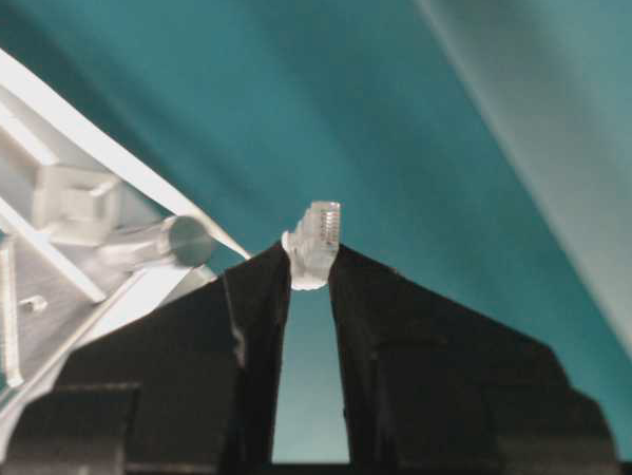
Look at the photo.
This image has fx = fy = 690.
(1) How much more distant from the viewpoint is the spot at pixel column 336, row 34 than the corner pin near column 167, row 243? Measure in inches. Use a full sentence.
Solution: How much farther the spot at pixel column 336, row 34 is than the corner pin near column 167, row 243 from the camera: 4.7 in.
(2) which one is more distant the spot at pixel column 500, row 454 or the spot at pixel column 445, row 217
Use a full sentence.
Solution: For the spot at pixel column 500, row 454 versus the spot at pixel column 445, row 217, the deeper object is the spot at pixel column 445, row 217.
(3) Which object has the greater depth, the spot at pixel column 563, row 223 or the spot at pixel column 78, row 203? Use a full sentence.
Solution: Seen from the camera, of the spot at pixel column 563, row 223 and the spot at pixel column 78, row 203 the further one is the spot at pixel column 563, row 223.
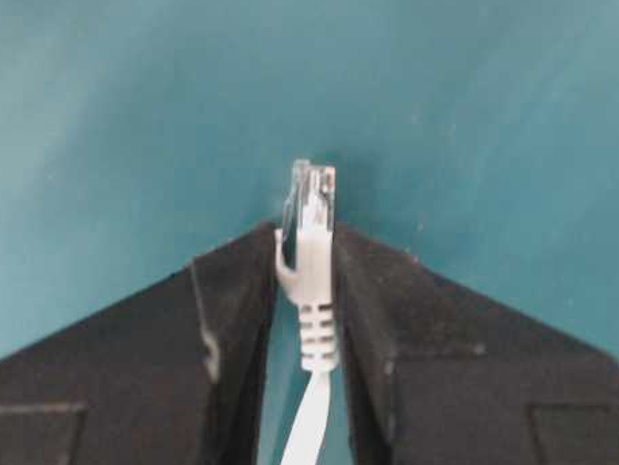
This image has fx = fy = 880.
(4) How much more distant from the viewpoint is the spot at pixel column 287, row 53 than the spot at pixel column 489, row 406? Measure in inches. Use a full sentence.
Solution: How much farther the spot at pixel column 287, row 53 is than the spot at pixel column 489, row 406 from the camera: 3.3 in.
